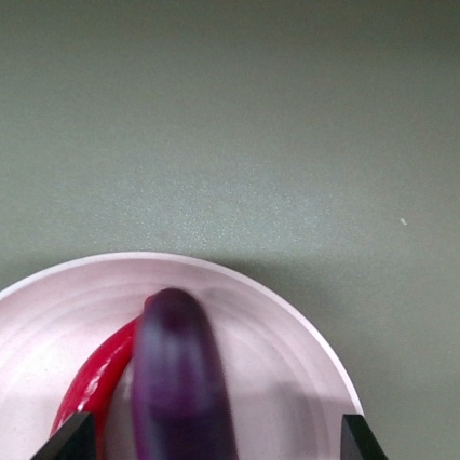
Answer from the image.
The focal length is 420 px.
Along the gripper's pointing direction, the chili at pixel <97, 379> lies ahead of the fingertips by 0.014 m.
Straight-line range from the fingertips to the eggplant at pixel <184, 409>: 0.016 m.
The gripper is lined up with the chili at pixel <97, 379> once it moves 0.053 m to the left and 0.012 m up.
